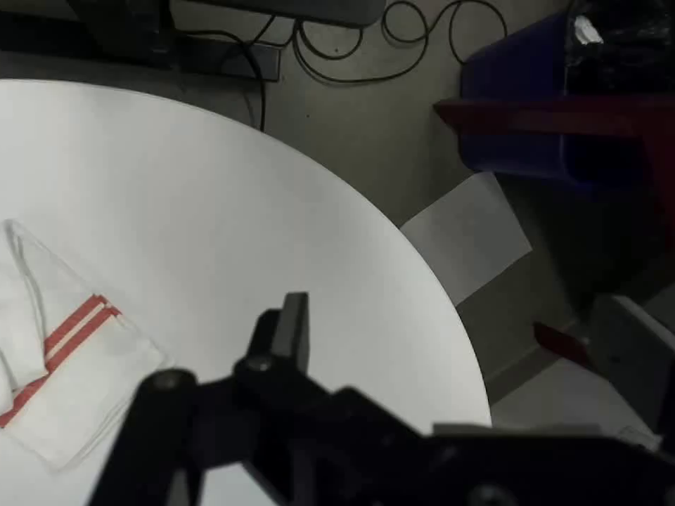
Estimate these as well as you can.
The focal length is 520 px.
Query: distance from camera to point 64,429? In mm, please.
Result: 475 mm
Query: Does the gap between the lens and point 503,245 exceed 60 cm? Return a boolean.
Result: True
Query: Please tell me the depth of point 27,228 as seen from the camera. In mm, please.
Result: 453 mm
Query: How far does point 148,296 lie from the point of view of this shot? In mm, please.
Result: 485 mm
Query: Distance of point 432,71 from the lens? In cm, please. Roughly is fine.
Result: 127 cm
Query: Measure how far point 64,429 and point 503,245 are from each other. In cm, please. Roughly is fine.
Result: 115 cm
